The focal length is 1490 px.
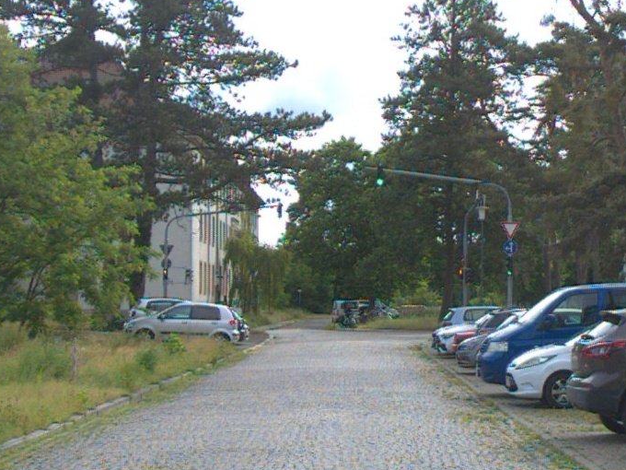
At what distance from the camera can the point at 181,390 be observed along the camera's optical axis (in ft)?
94.9

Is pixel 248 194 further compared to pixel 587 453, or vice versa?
pixel 248 194

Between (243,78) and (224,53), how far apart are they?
1.88 metres

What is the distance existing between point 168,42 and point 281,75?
554 centimetres

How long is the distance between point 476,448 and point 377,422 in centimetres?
348

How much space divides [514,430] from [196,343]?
2096cm

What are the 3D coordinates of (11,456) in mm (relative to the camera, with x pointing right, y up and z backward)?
(-3199, -2258, -16168)

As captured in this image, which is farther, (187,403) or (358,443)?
(187,403)

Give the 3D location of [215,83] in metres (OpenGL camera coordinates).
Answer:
(-4.54, 6.84, -71.56)

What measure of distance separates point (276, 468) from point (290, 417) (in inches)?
250

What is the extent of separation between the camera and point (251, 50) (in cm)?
7344

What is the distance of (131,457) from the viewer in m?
15.3

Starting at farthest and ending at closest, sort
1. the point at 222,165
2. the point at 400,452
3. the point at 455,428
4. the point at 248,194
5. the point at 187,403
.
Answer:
the point at 248,194 → the point at 222,165 → the point at 187,403 → the point at 455,428 → the point at 400,452

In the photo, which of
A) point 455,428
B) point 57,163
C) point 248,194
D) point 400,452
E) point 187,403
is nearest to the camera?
point 400,452

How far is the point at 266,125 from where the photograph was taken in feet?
228

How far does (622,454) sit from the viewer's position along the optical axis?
628 inches

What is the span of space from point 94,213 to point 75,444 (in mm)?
30778

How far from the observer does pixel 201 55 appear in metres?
70.3

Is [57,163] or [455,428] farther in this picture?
[57,163]

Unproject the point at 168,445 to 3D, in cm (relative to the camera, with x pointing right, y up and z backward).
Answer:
(-161, -225, -1688)

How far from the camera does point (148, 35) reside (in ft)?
222

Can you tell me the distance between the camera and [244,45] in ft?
241

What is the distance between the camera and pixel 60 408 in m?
20.3
